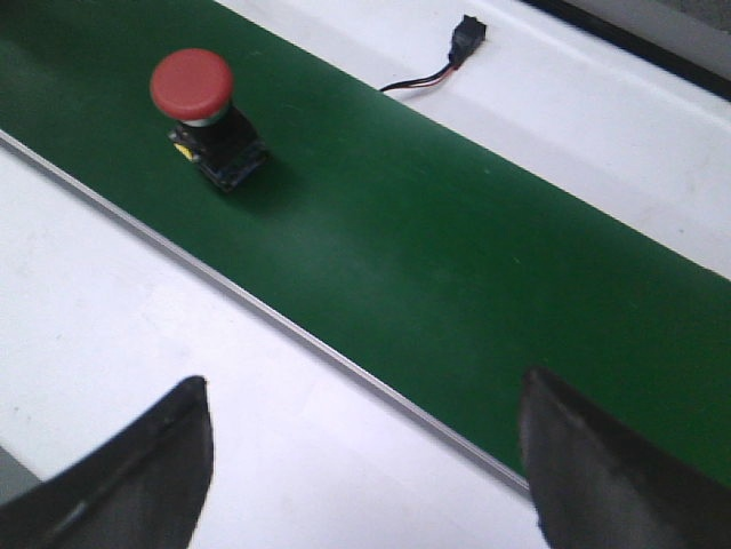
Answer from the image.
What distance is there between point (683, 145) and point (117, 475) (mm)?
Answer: 438
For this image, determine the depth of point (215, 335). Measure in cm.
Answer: 36.8
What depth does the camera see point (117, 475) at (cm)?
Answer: 7.6
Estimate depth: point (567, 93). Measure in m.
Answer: 0.424
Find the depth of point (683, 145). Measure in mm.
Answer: 407
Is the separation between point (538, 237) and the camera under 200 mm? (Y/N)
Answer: N.
